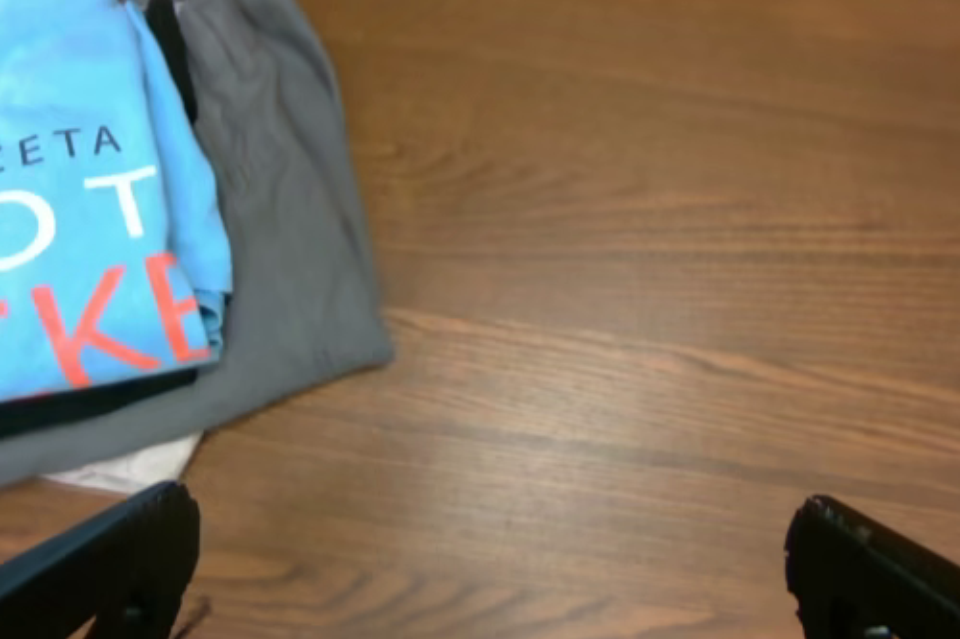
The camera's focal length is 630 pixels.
1. How far in front of the tool tip does the cloth seen at <306, 325> sit along the gripper's pointing direction, ignoring sideways offset in m?
0.24 m.
2. Checking alignment with the cloth seen at <306, 325>: does the arm go left or right?
Left.
